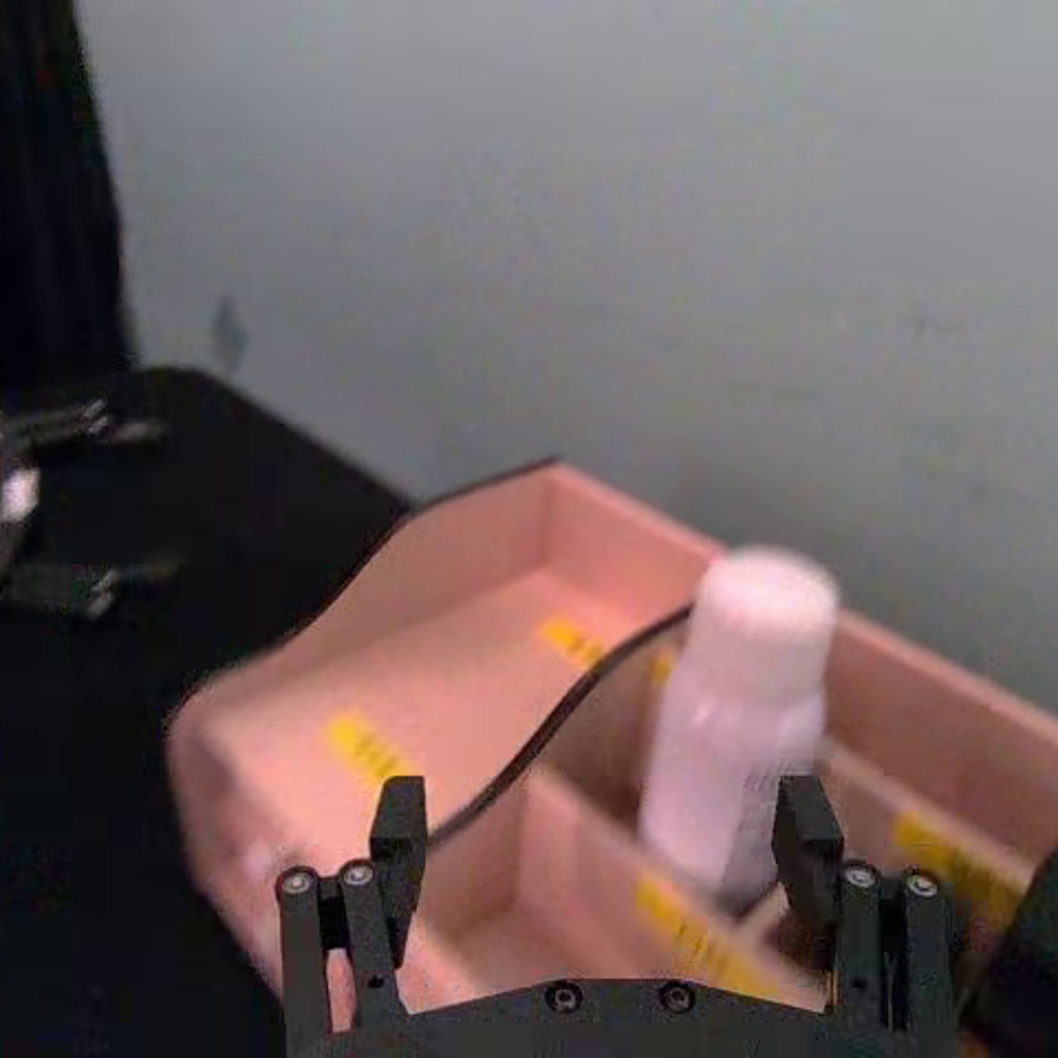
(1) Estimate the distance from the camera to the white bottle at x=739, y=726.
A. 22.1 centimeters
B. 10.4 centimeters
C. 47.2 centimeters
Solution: A. 22.1 centimeters
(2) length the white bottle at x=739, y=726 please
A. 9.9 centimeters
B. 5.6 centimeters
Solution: A. 9.9 centimeters
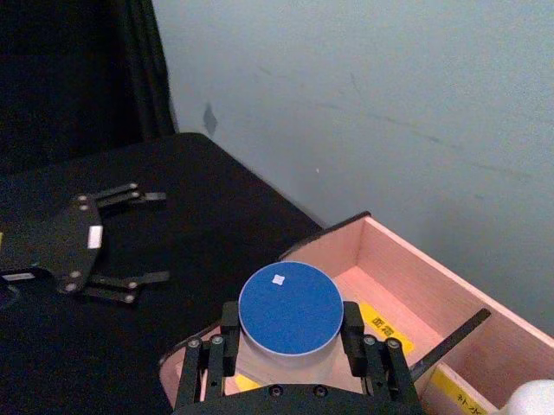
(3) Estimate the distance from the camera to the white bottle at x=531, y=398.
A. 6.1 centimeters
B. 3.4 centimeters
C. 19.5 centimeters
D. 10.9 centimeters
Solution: D. 10.9 centimeters
